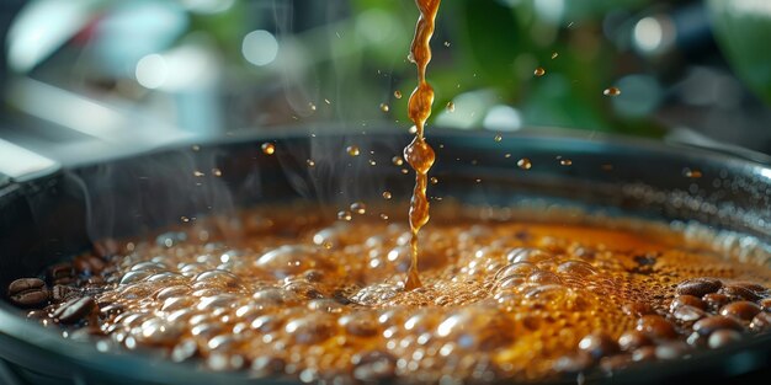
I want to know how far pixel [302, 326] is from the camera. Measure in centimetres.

The depth is 30.3 centimetres.

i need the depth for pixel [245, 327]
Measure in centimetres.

30.9 centimetres, roughly.

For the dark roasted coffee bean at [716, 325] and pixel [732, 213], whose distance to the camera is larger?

Pixel [732, 213] sits farther back.

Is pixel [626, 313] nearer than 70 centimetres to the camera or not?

yes

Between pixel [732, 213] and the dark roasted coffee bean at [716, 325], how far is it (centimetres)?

Approximately 10.0 centimetres.

